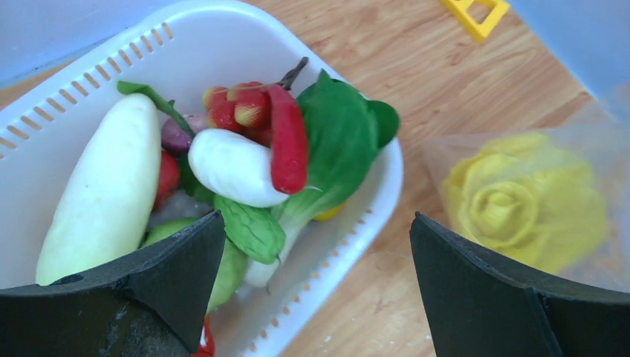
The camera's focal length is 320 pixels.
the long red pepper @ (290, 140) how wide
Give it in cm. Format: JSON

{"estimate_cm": 3.0}

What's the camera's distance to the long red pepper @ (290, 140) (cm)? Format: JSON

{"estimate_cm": 25.8}

